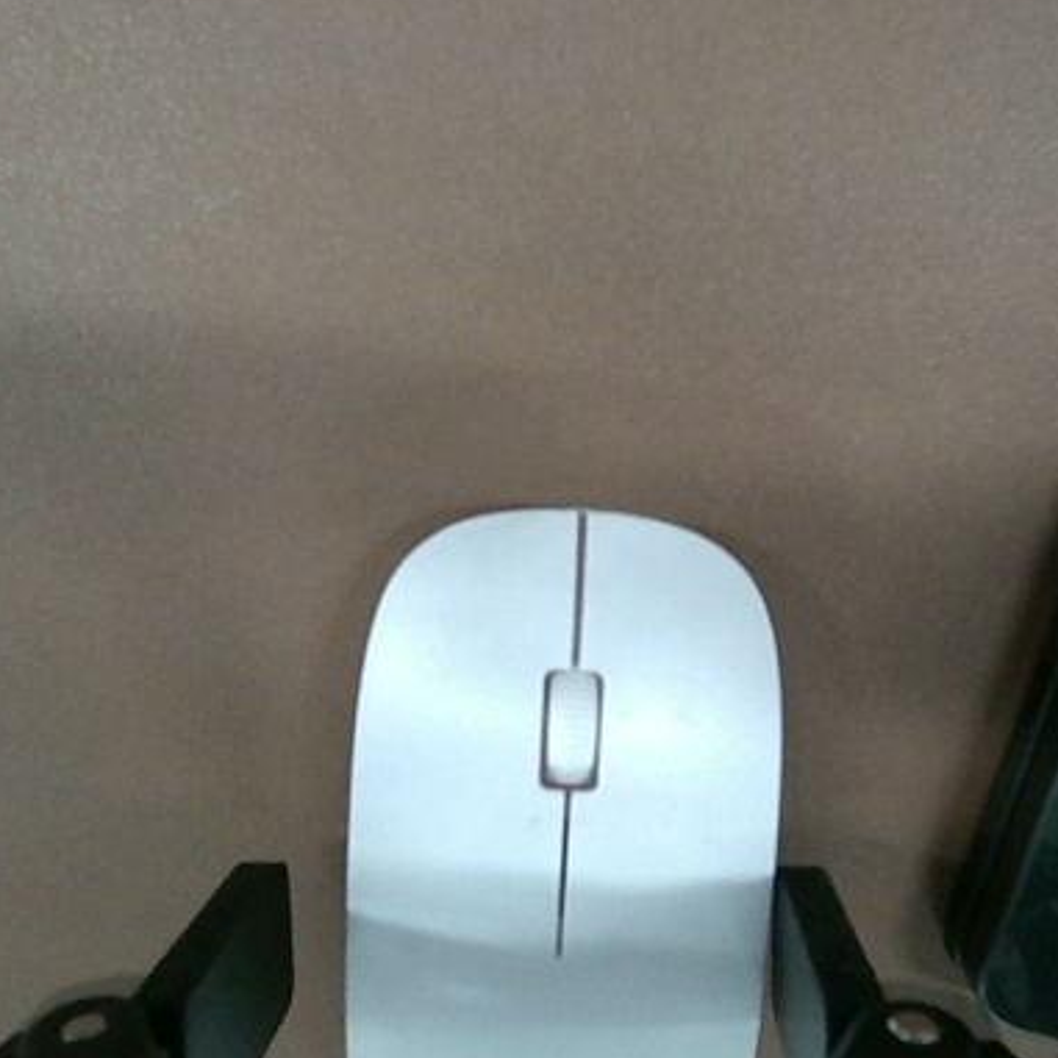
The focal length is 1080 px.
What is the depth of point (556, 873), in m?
0.136
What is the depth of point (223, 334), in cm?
14.5
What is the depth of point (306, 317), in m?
0.145
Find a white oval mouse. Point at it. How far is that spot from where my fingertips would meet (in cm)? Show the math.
Where the fingertips would meet: at (529, 952), depth ≈ 16.4 cm
White oval mouse: at (567, 798), depth ≈ 13.5 cm
Ahead = object depth − fingertip depth = 13.5 − 16.4 = -2.9 cm
Right of the fingertips ≈ 0.7 cm
Down from the fingertips ≈ -3.1 cm
Straight-line distance = √(ahead² + right² + down²) = √((-2.9)² + 0.7² + (-3.1)²) = 4.3 cm
